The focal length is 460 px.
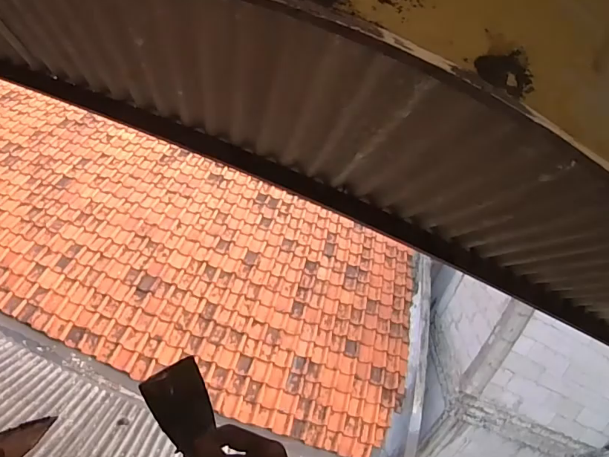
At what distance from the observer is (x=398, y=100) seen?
738 millimetres

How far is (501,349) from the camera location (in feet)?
12.39

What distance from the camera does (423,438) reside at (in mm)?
4123

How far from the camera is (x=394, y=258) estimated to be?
571.8cm

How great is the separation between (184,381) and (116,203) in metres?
4.62

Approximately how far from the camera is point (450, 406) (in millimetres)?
4173

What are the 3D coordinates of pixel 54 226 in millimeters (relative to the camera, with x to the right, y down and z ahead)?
(-2458, -20, 4075)

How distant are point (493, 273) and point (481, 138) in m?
0.78

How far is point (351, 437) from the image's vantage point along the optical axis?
376.3 cm

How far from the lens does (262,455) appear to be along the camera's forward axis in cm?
35.6

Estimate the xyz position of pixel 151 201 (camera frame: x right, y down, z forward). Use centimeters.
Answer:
(-167.8, -30.2, 486.2)

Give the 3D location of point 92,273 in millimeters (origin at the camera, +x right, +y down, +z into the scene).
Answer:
(-1918, 422, 3858)

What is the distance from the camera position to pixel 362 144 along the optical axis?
967 millimetres

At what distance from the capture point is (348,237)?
5594 millimetres

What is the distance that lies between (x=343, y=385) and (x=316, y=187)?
3255 millimetres
